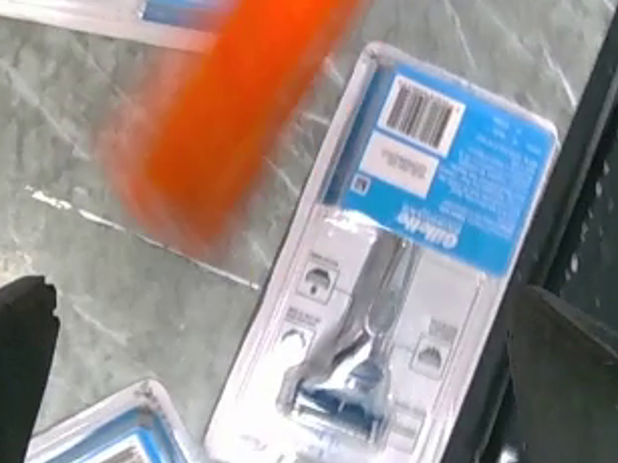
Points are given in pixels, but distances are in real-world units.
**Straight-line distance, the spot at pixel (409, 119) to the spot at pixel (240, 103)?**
19.7 cm

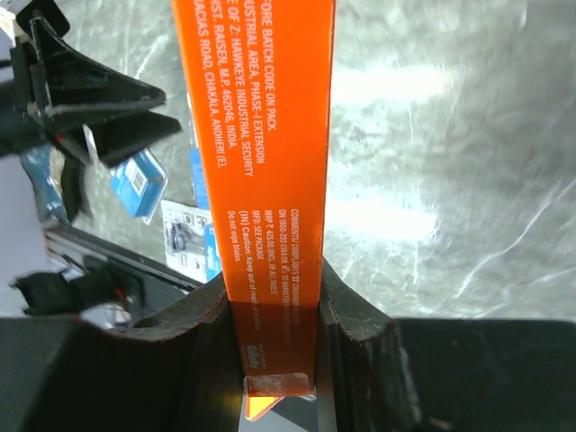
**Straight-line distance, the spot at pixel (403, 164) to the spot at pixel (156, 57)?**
34.7 cm

